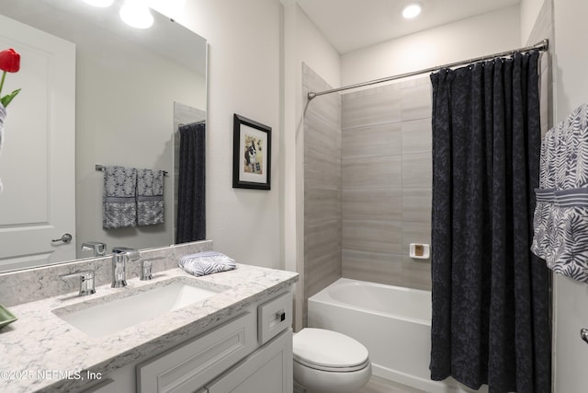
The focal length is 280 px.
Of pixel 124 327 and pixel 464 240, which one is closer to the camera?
pixel 124 327

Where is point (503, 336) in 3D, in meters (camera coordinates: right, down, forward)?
(1.17, 0.78, 1.55)

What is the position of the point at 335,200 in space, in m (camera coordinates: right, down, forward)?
(0.41, 0.04, 2.74)

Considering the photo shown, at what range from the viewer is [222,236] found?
1.59 meters

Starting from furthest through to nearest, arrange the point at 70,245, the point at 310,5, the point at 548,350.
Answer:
1. the point at 310,5
2. the point at 548,350
3. the point at 70,245

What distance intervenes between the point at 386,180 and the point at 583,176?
1.78 meters

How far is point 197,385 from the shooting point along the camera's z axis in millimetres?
797

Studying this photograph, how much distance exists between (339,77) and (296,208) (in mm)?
1618

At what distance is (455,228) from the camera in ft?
5.76

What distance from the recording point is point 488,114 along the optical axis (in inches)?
66.7

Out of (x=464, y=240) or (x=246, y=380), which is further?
(x=464, y=240)

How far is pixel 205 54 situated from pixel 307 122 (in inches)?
38.9

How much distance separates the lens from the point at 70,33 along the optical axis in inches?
40.1

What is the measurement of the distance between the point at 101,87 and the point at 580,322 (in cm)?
207

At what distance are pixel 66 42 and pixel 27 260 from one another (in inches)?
30.2

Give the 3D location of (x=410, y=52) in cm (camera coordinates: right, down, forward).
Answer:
(106, -132, 254)

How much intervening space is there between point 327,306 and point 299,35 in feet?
7.02

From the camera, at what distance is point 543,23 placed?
1547mm

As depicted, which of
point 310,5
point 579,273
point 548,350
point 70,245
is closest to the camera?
point 579,273

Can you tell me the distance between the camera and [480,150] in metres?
1.68

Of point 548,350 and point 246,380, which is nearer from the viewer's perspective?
point 246,380

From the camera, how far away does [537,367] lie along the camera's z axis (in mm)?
1476

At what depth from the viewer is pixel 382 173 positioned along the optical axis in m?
2.63
